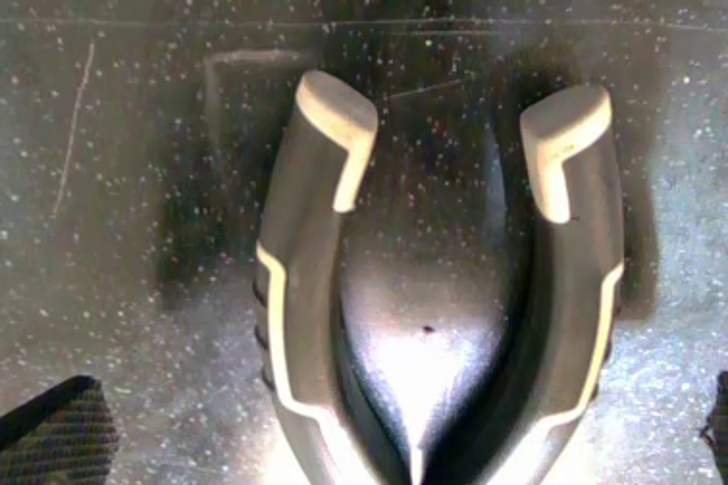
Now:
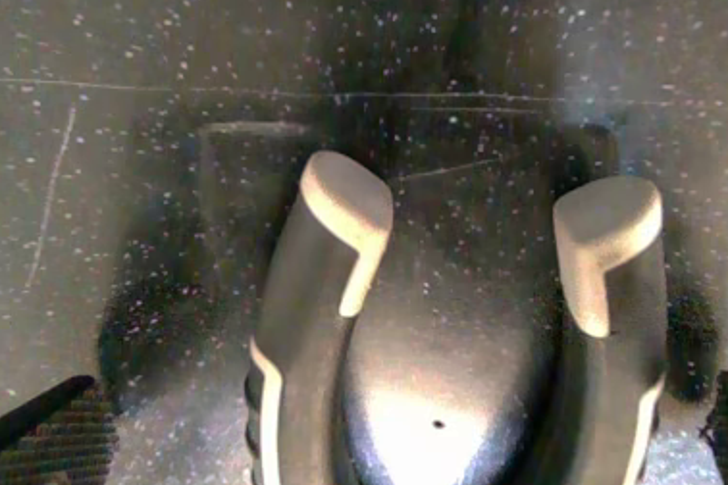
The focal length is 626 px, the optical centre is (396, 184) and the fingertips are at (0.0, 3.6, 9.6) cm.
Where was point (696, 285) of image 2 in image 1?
[652, 190]
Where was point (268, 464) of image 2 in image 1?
[276, 356]
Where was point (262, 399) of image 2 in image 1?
[269, 293]
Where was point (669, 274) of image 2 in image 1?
[626, 177]
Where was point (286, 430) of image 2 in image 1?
[291, 320]
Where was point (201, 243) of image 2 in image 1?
[209, 165]
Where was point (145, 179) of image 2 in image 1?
[157, 108]
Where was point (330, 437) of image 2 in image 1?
[330, 329]
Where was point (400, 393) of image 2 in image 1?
[393, 300]
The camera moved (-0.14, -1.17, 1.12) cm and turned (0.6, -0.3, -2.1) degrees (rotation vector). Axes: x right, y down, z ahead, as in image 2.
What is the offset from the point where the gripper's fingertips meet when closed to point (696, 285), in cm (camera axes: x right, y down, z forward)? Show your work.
Match in image 1: (652, 190)
Lens distortion: small
Corrected for the turn = (652, 190) rotated by (-0.6, 0.3, 2.1) degrees = (655, 206)
Disparity in y = 206 − 285 = -79 px
Pixels from centre = 206 − 184 = 22 px
Depth = (focal length × move down − pixels from centre × move ahead) / disparity = (626 × (-1.17) − 22 × 1.12) / (-79) = (-732.42 − 24.64) / (-79) = -757.06 / (-79) = 9.6 cm
Right of the camera = (x − centre x) × depth / focal length = (696 − 396) × 9.6 / 626 = 4.6 cm
Down from the camera = (y − centre y) × depth / focal length = (285 − 184) × 9.6 / 626 = 1.5 cm
From the fingertips = (right, down, depth) − fingertips = (4.6, 1.5, 9.6) − (0.0, 3.6, 9.6) = (4.6, -2.1, 0.0) cm
Between the fingers? maybe
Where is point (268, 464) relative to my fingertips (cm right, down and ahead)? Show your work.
Match in image 1: (276, 356)
Lens distortion: small
Corrected for the turn = (276, 356) rotated by (-0.6, 0.3, 2.1) degrees = (273, 358)
Disparity in y = 358 − 464 = -106 px
Pixels from centre = 358 − 184 = 174 px
Depth = (focal length × move down − pixels from centre × move ahead) / disparity = (626 × (-1.17) − 174 × 1.12) / (-106) = (-732.42 − 194.88) / (-106) = -927.3 / (-106) = 8.7 cm
Right of the camera = (x − centre x) × depth / focal length = (268 − 396) × 8.7 / 626 = -1.8 cm
Down from the camera = (y − centre y) × depth / focal length = (464 − 184) × 8.7 / 626 = 3.9 cm
From the fingertips = (right, down, depth) − fingertips = (-1.8, 3.9, 8.7) − (0.0, 3.6, 9.6) = (-1.8, 0.3, -0.9) cm
Between the fingers? yes
